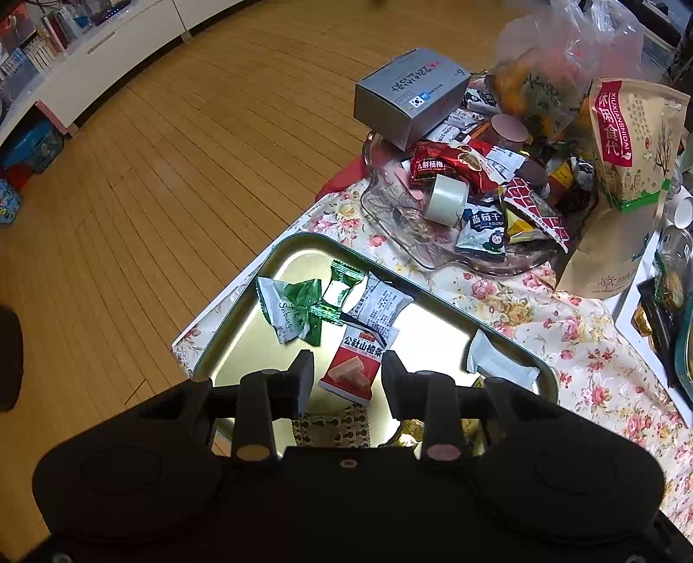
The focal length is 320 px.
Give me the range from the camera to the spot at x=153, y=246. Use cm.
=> Roughly 68.5 cm from the viewpoint.
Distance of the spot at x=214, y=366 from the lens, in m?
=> The depth is 0.286 m.
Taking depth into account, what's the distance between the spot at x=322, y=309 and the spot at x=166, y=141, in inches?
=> Just about 34.4 in.
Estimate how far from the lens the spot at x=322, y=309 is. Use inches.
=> Roughly 11.4 in.
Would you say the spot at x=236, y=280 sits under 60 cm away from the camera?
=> Yes.
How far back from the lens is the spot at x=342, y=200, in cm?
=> The depth is 32.7 cm.
